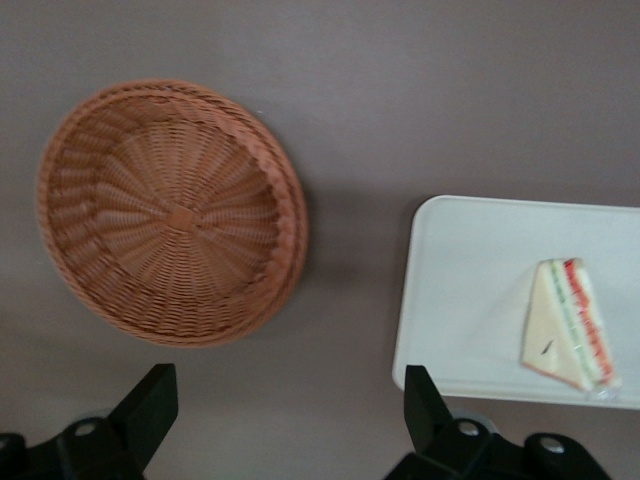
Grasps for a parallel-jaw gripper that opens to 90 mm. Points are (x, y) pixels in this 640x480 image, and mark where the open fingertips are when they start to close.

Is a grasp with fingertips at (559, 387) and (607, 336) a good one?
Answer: No

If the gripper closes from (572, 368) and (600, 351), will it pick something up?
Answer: No

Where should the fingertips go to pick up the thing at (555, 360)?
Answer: [[551, 380], [622, 338]]

